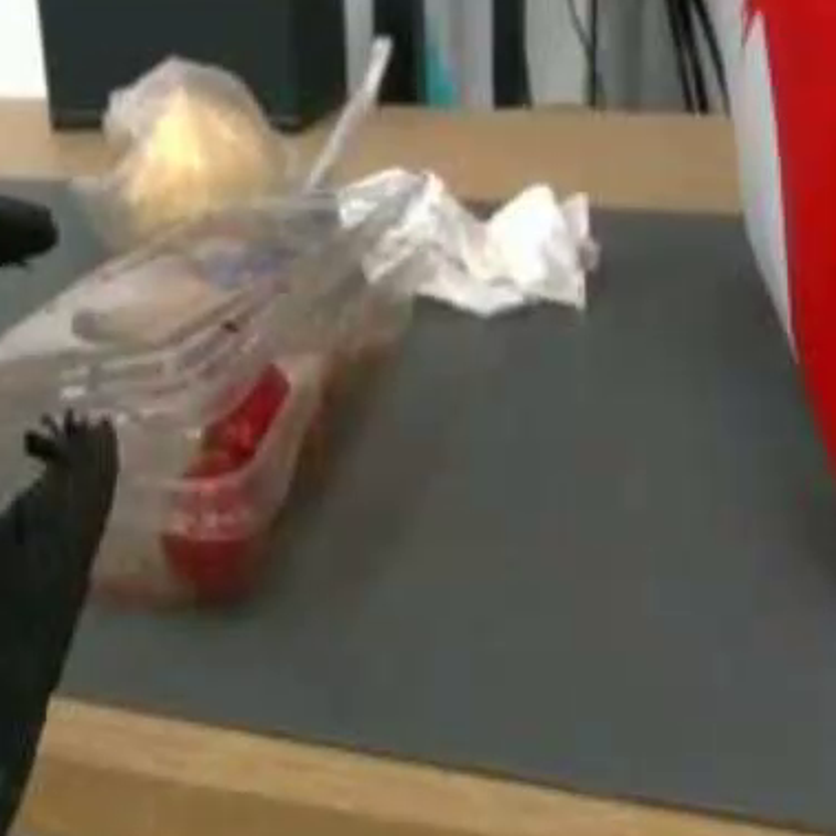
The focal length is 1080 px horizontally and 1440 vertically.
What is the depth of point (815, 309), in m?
0.283
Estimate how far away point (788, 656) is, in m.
0.268
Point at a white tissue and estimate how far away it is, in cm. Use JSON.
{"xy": [510, 261], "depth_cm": 46.5}
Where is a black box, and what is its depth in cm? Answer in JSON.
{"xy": [245, 7], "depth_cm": 76.3}
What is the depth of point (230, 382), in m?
0.303
